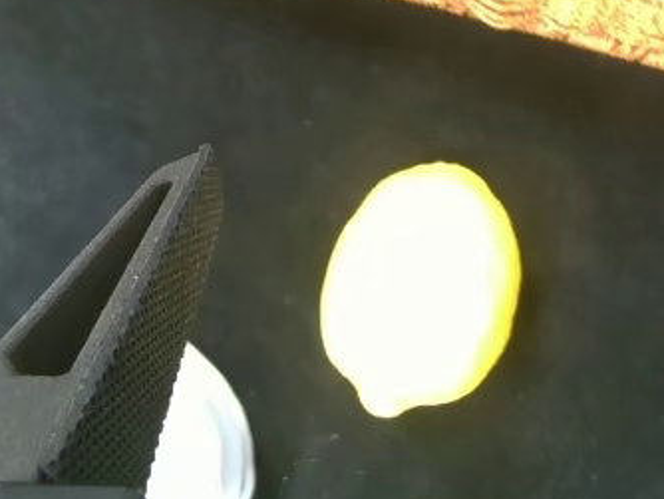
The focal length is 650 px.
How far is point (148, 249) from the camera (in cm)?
9.9
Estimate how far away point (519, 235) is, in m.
0.249
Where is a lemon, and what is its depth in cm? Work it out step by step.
Location: (420, 289)
Opposite edges: (389, 177), (448, 400)
Size in the image = sqrt((448 - 389)**2 + (400 - 177)**2) = 231 px
Real size ~ 7.6 cm
Depth = focal length * real size / size in the image = 650 * 7.6 / 231 = 21.4 cm
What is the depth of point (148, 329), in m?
0.093
